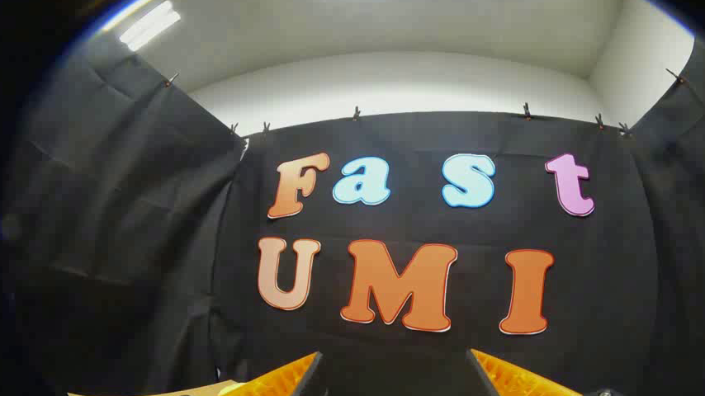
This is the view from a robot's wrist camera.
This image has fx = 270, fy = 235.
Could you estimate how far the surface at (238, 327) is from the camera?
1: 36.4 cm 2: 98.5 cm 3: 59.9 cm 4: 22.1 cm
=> 2
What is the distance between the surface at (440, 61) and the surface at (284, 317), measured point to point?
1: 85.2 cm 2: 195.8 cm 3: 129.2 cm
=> 2
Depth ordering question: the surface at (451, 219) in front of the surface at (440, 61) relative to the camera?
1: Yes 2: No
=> 1
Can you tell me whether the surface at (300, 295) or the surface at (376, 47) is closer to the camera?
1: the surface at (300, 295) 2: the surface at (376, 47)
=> 1
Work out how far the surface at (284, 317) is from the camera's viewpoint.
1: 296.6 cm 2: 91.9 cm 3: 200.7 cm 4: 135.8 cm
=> 2
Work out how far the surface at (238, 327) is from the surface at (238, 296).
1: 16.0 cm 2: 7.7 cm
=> 1
